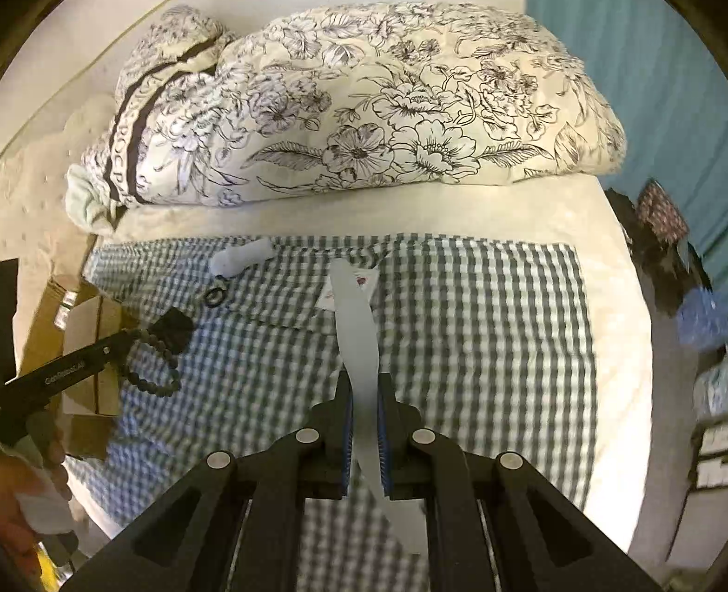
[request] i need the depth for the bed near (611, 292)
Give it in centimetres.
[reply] 28.9
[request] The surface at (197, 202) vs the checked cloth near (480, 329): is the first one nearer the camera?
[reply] No
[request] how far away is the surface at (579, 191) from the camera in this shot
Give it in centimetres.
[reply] 38.6
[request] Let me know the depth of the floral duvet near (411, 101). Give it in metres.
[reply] 0.356
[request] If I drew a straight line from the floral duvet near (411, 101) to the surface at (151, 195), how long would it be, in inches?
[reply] 19.8
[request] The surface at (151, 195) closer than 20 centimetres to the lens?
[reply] No
